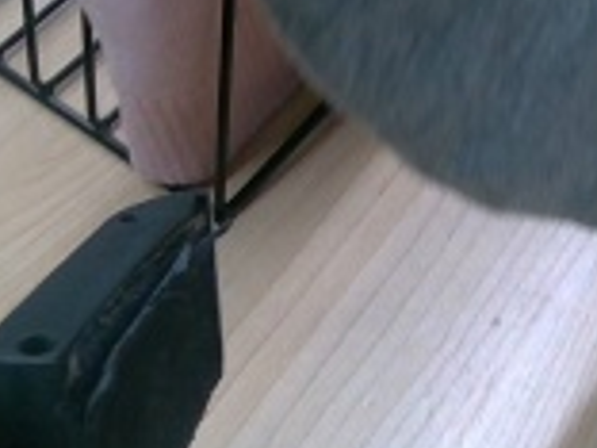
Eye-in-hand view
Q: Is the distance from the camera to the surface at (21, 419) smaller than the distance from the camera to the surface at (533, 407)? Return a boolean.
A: True
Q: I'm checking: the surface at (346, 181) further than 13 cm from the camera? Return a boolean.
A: True
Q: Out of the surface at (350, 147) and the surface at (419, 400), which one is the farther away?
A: The surface at (350, 147)
